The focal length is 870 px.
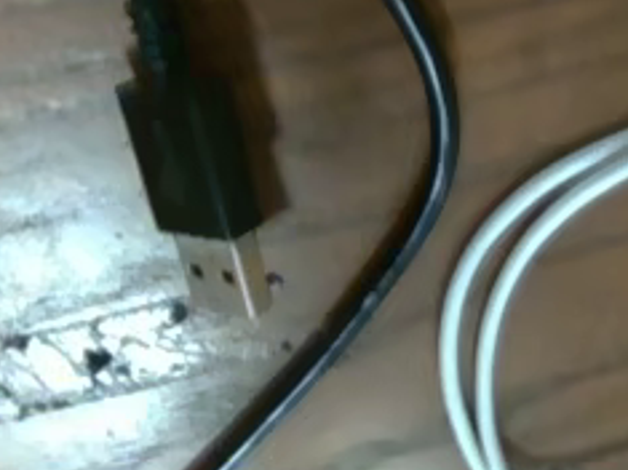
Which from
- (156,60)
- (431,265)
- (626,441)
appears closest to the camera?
(156,60)

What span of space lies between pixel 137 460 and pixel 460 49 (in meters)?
0.087

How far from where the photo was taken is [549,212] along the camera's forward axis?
130 mm

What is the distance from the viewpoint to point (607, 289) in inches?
5.55

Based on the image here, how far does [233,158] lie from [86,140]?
21 millimetres

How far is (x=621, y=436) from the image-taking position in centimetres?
15.6

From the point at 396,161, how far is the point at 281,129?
1.8cm

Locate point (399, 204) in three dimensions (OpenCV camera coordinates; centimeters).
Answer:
(1.3, -0.5, 13.1)

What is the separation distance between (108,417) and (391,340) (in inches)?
1.89

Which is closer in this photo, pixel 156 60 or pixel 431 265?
pixel 156 60

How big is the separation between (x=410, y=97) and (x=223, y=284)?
0.040m

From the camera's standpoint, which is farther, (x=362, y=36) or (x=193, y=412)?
(x=193, y=412)

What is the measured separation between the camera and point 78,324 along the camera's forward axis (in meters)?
0.136

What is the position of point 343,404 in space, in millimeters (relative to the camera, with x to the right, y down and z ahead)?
(5, 29, 148)

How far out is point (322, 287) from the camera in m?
0.137

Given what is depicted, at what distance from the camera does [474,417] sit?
0.495 ft

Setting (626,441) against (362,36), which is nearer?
(362,36)

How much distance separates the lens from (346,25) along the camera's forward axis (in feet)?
0.387

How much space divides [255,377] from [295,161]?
1.54 inches

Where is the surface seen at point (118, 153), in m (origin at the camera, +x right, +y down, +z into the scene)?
(-0.027, -0.011, 0.124)

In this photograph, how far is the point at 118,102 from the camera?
12.0 centimetres

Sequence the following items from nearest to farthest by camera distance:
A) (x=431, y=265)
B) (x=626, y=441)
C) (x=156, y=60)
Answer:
(x=156, y=60)
(x=431, y=265)
(x=626, y=441)

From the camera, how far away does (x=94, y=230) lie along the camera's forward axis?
12.9cm
